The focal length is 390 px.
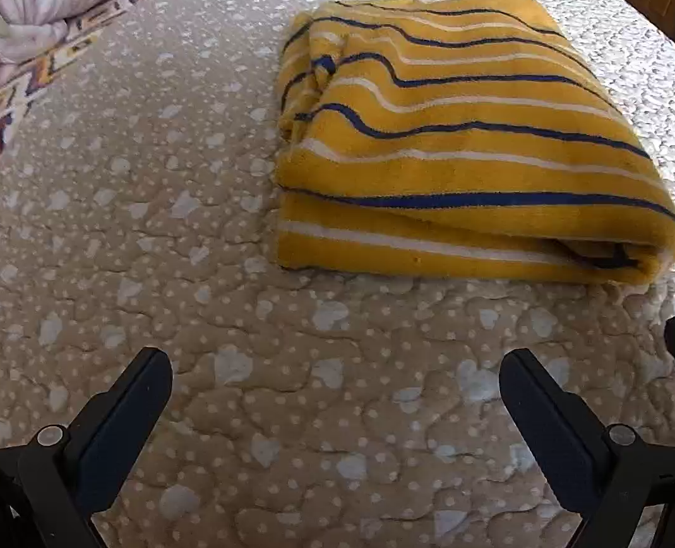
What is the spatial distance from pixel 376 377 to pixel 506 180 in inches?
3.74

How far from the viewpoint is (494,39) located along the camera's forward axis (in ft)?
0.645

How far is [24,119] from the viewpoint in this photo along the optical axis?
0.255m

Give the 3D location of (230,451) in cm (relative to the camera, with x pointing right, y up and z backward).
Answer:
(-4.0, -6.8, -13.3)

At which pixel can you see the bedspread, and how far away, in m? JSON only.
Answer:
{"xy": [189, 295], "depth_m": 0.172}

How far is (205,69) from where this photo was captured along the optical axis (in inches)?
11.04

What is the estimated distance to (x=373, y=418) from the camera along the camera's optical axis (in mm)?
143

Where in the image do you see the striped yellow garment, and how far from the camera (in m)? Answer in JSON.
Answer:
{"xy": [460, 144], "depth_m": 0.154}

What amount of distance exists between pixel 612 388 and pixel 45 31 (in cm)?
67.2

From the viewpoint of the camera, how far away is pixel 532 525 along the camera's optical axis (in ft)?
0.382

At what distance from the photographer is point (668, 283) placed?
0.553 feet

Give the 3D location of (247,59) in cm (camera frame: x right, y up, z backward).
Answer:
(-7.7, 18.0, -28.7)

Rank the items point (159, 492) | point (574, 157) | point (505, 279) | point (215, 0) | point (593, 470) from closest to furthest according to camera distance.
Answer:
point (593, 470) → point (159, 492) → point (574, 157) → point (505, 279) → point (215, 0)

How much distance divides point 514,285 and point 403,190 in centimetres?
7.6

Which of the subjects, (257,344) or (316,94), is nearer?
(257,344)

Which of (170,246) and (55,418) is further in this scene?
(170,246)

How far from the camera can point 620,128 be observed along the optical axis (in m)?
0.160

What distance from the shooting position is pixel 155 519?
0.375 feet

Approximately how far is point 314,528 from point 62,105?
365mm
